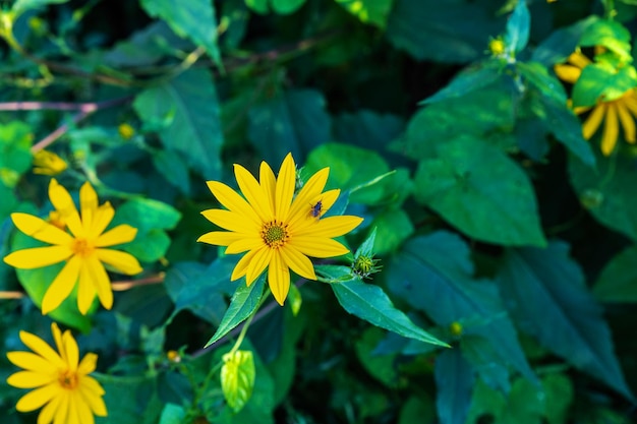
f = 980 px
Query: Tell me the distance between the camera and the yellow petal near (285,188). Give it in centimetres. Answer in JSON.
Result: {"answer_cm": 42.7}
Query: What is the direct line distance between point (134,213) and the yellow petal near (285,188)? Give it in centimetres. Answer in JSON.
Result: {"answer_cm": 16.0}
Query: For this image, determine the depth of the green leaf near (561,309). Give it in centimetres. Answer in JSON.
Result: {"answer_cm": 62.3}
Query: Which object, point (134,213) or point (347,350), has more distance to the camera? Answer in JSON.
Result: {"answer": "point (347,350)"}
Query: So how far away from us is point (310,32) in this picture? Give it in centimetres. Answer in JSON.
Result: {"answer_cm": 73.5}
